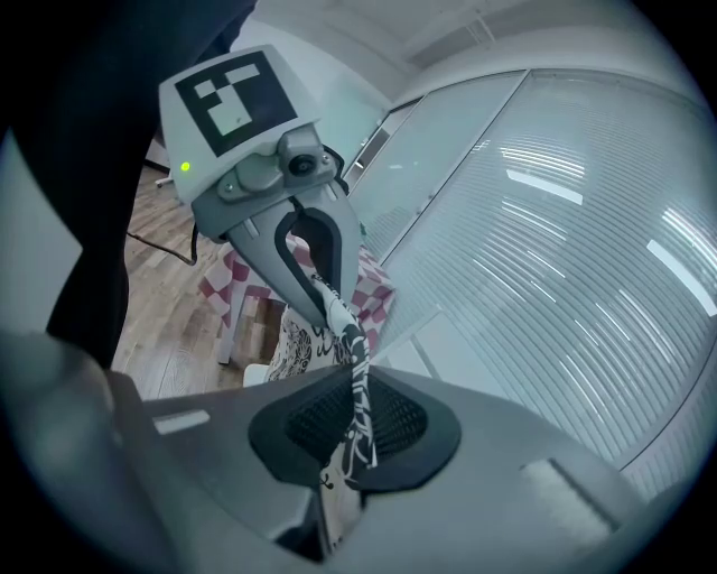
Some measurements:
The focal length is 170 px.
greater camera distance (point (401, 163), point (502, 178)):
point (401, 163)
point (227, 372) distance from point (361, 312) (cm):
74
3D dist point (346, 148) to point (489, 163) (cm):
223
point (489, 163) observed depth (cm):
51
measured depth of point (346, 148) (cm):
205
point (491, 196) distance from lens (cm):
49
